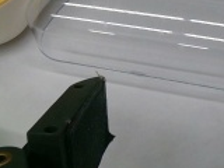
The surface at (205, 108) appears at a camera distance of 13.4 cm.
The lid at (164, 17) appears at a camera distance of 17.8 cm.
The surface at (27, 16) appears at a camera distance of 17.6 cm.
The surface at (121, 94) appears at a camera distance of 14.8 cm.
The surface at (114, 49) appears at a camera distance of 16.8 cm.
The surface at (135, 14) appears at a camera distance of 18.4 cm.
